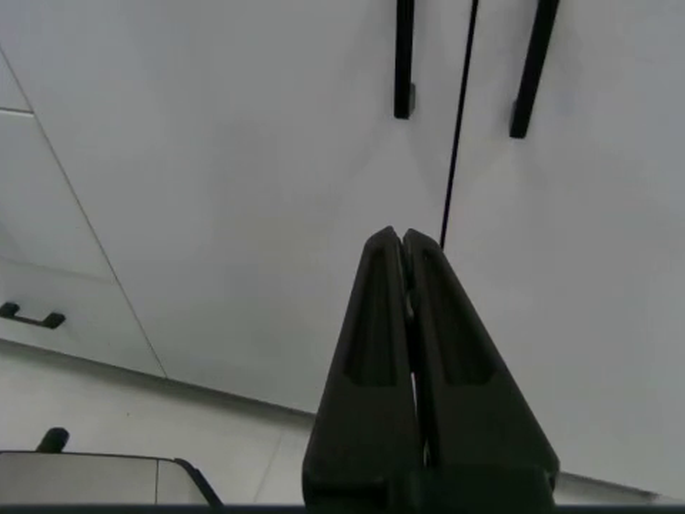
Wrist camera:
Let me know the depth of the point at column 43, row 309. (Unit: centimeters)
70.6 centimeters
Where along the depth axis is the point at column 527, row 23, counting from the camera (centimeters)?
26.7 centimeters
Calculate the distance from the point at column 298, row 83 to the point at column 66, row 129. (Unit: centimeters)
24.3 centimeters
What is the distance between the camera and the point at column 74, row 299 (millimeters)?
659 millimeters
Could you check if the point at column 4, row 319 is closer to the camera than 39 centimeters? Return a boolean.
false
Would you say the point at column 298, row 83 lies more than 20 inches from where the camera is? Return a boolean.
false
